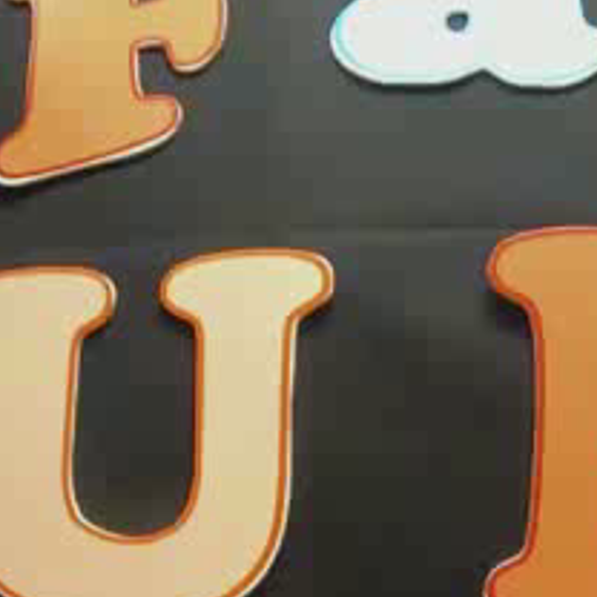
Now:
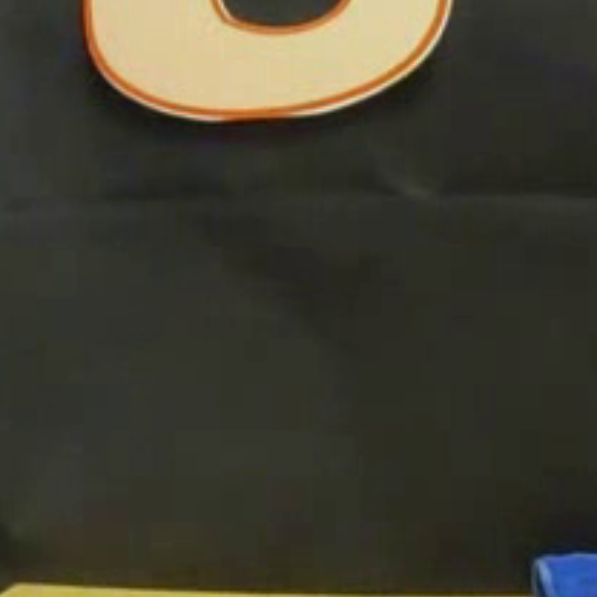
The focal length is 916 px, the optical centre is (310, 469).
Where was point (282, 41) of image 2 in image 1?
[129, 551]
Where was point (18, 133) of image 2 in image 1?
out of view
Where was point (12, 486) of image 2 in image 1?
out of view
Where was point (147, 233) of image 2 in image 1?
out of view
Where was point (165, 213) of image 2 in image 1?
out of view
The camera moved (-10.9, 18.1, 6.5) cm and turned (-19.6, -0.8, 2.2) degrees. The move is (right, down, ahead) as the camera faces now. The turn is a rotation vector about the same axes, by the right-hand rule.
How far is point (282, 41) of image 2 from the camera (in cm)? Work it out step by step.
Same point in image 1: (129, 551)
Lens distortion: too large to triangulate
Depth ≈ 61.2 cm
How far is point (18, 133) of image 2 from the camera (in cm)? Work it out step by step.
Same point in image 1: out of view, so can't triangulate
Depth ≈ 64.1 cm
